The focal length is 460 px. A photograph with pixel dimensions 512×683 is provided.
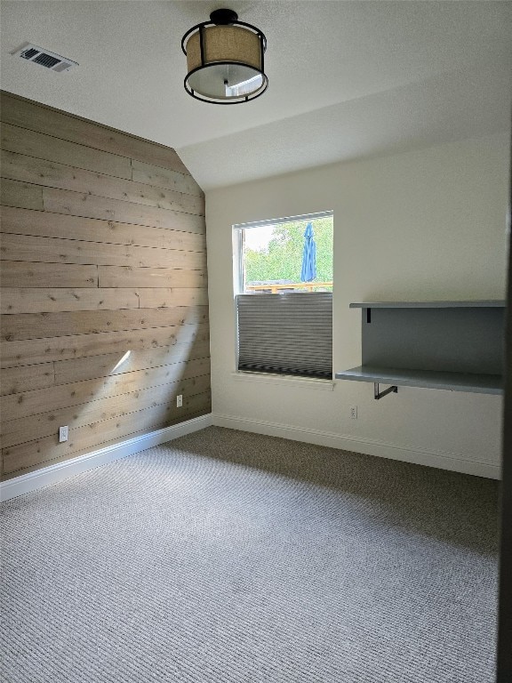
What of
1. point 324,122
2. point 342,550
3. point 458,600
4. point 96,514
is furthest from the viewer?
point 324,122

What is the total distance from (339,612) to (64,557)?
1358 millimetres

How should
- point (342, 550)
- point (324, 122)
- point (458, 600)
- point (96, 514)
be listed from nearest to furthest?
point (458, 600) < point (342, 550) < point (96, 514) < point (324, 122)

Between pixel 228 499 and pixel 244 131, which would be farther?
pixel 244 131

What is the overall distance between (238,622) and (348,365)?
2274mm

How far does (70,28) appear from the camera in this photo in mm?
2174

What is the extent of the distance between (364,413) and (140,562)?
6.85 feet

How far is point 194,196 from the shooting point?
429cm

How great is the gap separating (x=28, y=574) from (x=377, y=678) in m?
1.59

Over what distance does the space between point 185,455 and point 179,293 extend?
1441 mm

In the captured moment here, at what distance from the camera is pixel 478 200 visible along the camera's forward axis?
3021mm

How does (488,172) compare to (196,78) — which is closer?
(196,78)

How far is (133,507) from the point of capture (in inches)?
111

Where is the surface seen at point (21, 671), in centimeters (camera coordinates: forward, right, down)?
(158, -81, 115)

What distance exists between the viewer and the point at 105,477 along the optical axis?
10.8 ft

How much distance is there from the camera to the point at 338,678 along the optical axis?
1.53 meters

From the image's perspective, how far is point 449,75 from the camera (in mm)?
2590

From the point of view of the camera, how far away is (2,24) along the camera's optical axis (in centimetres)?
214

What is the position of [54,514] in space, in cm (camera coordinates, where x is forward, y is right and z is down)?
(273, -121, 104)

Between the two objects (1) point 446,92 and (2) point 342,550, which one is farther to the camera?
(1) point 446,92

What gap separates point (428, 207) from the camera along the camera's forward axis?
3229mm

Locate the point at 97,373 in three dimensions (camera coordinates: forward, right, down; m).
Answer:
(3.48, -1.21, 0.24)

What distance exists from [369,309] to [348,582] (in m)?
2.05
